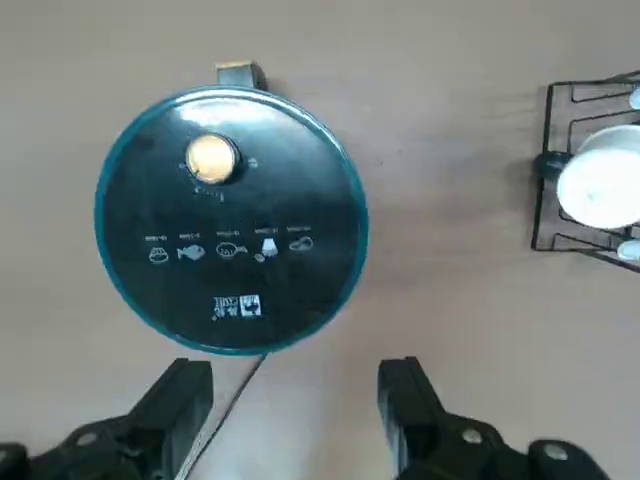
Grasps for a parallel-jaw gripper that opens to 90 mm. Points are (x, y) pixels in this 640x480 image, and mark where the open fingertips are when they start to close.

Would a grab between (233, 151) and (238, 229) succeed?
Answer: No

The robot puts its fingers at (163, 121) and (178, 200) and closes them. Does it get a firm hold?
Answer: No

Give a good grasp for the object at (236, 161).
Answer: [[215, 120], [221, 199]]

